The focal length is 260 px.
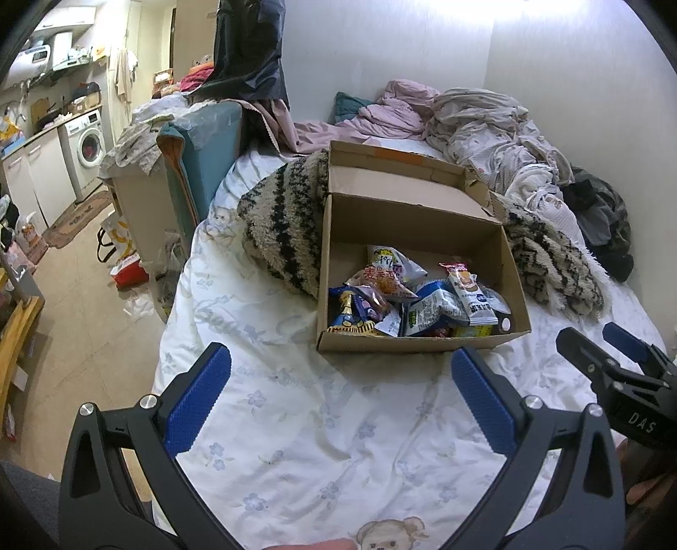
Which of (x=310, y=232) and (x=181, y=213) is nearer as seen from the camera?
(x=310, y=232)

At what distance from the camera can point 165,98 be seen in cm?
58.5

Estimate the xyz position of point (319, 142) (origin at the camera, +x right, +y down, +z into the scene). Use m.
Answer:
(-0.094, -0.584, 1.077)

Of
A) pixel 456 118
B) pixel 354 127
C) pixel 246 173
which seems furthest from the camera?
pixel 354 127

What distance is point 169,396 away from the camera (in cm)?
6.6

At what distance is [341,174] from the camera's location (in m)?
0.407

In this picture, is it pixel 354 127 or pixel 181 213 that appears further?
pixel 354 127

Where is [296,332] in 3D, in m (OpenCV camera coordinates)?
(-0.058, 0.081, 0.335)

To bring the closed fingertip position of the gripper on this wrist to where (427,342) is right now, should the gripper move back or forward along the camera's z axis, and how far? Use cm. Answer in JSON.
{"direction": "forward", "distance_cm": 13.8}

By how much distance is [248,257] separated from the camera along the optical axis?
434 millimetres

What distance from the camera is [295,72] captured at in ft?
3.979

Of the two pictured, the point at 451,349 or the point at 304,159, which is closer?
the point at 451,349

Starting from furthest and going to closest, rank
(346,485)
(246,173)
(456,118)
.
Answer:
(456,118) → (246,173) → (346,485)

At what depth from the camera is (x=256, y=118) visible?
2.463 feet

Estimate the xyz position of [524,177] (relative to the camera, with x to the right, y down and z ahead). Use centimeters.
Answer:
(52.8, -27.1, 57.6)

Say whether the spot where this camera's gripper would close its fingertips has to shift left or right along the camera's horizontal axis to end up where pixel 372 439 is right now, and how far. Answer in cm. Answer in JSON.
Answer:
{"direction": "right", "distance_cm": 3.5}

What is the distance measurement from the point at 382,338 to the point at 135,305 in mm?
1064

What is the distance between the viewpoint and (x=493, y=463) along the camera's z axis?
0.696 feet

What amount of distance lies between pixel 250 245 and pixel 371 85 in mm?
1484

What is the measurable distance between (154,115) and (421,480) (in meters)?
1.029

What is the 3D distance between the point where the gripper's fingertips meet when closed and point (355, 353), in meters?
0.208

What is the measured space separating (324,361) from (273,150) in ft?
2.734

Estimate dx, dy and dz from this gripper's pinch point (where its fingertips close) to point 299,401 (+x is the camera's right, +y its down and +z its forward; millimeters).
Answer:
(-46, 113, 138)

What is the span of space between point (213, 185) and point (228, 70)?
553mm

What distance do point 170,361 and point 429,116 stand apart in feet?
5.348

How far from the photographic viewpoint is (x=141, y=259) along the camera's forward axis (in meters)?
0.805

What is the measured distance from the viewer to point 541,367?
31.3cm
